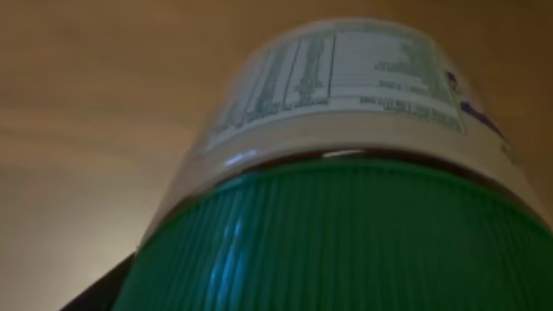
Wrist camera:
- Tell me the distance from the viewpoint to the spot at pixel <345, 268>. Round it.
- Approximately 5 centimetres.
- So how far away from us is the spot at pixel <516, 96> in this picture? Round it.
- Approximately 29 centimetres.
- Work out how far the spot at pixel <145, 88> is from the camera's viewpoint. Round it.
- Approximately 29 centimetres.
- What's the depth of the spot at pixel <103, 16> in this frame? Round it.
- Approximately 28 centimetres.
- how far away is the spot at pixel <18, 61> from the camera in this shot
Round it.
- Approximately 28 centimetres.
- The spot at pixel <119, 239>: less than 20 centimetres from camera?
- No.
